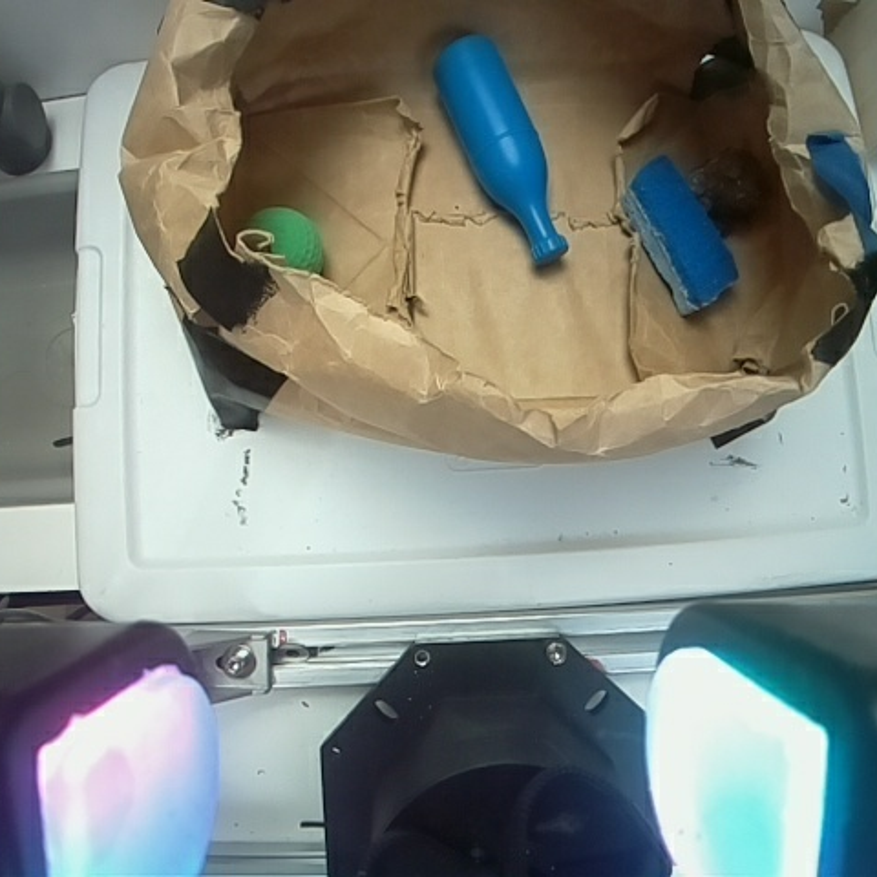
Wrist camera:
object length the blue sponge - 2.7 inches
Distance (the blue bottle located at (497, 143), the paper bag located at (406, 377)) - 6.3 inches
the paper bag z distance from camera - 6.6 inches
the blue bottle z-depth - 10.6 inches
